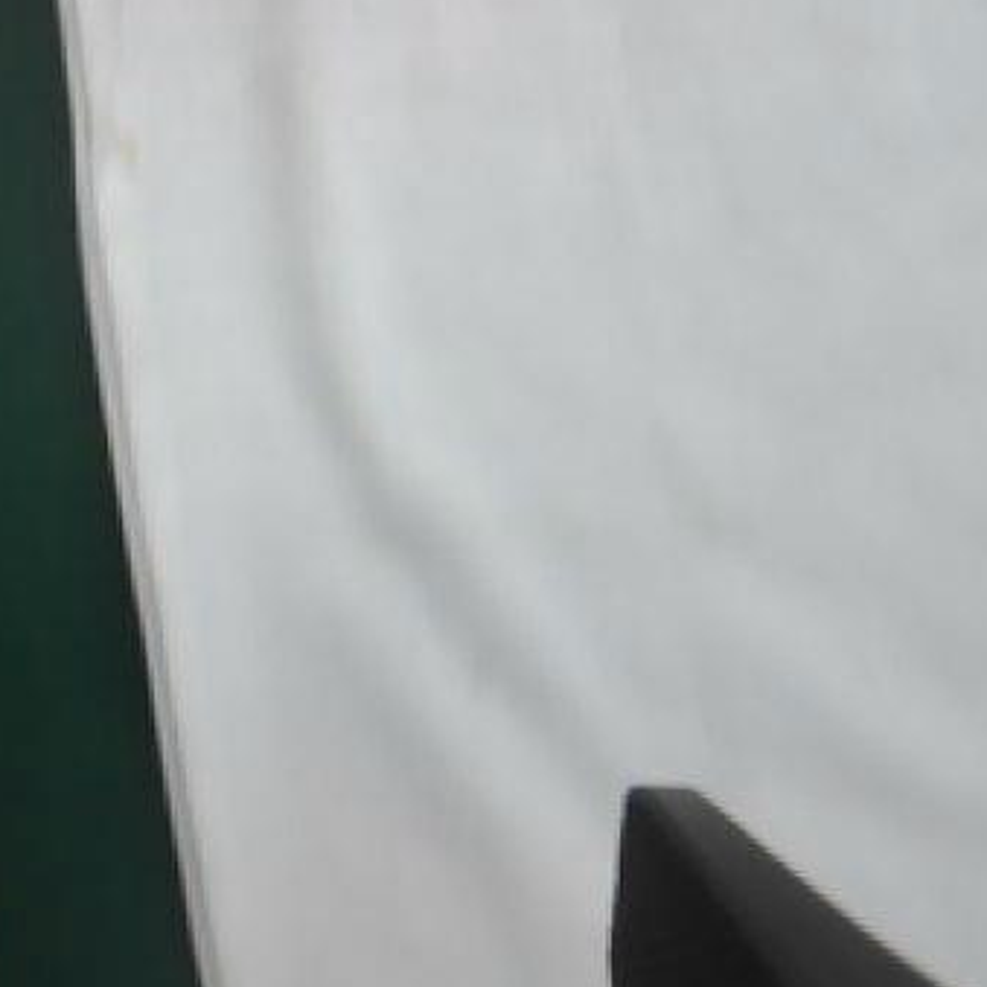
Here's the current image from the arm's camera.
Prompt: Which ways, and how much each, should the gripper shift so its fingertips land on the T-shirt at pixel (x=685, y=409)? A rough figure will do.
Response: It's 0.06 m right, 0.00 m up and 0.12 m forward.

